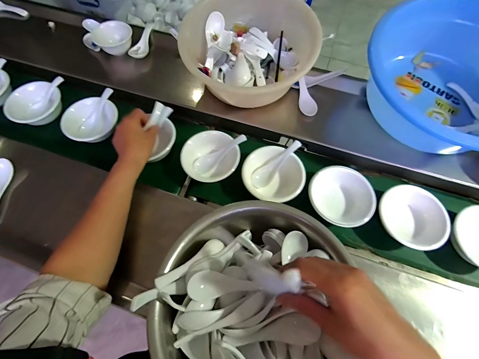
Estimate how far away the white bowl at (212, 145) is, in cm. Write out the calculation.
Endpoints: (180, 156), (240, 156)
Real span ≈ 12.1 cm
Span in the image = 240 − 180 = 60 px
Focal length ≈ 240 px
Distance from the camera = focal length × real span / span in the image = 240 × 12.1 / 60 = 48.4 cm
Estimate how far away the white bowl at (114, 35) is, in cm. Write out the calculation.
Endpoints: (90, 35), (132, 35)
Real span ≈ 10.0 cm
Span in the image = 132 − 90 = 42 px
Distance from the camera = focal length × real span / span in the image = 240 × 10.0 / 42 = 57.1 cm
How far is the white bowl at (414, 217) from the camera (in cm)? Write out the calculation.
Endpoints: (379, 216), (449, 217)
Real span ≈ 12.8 cm
Span in the image = √((449 − 379)² + (217 − 216)²) = 70 px
Distance from the camera = focal length × real span / span in the image = 240 × 12.8 / 70 = 43.9 cm
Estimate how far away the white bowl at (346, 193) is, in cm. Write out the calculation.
Endpoints: (308, 196), (376, 196)
Real span ≈ 12.5 cm
Span in the image = 376 − 308 = 68 px
Distance from the camera = focal length × real span / span in the image = 240 × 12.5 / 68 = 44.1 cm
